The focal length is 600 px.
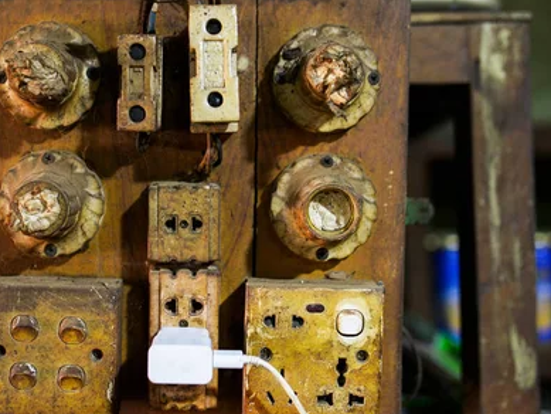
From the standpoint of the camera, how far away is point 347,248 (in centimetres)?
72

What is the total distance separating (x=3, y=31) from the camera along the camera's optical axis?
2.23 feet

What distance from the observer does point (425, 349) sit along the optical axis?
1.37 meters

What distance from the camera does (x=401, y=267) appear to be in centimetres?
74

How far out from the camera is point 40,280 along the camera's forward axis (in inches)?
26.2

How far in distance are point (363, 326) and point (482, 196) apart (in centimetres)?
34

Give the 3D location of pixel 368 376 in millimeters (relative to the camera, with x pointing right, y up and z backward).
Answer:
(99, -181, -661)

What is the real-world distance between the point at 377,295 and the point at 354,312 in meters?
0.03

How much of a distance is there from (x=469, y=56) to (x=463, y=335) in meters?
0.42

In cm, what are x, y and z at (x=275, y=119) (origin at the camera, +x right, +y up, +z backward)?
(0, 11, -72)

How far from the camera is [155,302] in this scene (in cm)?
66

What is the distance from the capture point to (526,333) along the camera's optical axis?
2.94 ft

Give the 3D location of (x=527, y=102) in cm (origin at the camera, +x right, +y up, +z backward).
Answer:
(36, 15, -89)

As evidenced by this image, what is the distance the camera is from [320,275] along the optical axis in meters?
0.73

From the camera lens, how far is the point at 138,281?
2.33 feet

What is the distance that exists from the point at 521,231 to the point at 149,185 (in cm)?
54

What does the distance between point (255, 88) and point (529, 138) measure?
0.43m

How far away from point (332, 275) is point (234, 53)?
0.28 m
